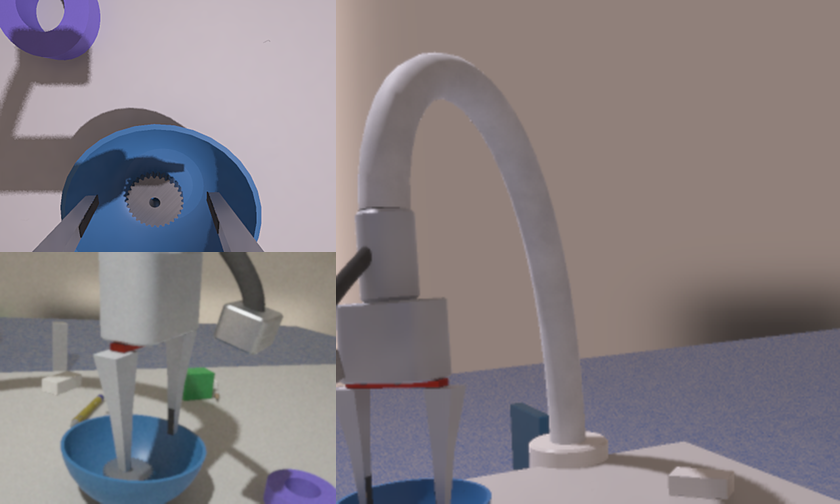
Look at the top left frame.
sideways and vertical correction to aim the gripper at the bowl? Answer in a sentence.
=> For a straight-on approach to the bowl, shift the end effector 14 mm right and 7 mm up.
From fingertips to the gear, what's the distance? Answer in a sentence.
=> The separation between the fingertips and the gear measures 41 mm.
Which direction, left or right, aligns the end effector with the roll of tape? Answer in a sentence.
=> The lateral correction needed for the roll of tape is to the left.
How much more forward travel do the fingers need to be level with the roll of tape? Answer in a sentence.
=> The fingertips would come level with the roll of tape after a forward move of 32 mm.
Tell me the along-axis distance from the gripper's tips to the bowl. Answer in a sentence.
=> The approach depth from the fingertips to the bowl is about 40 mm.
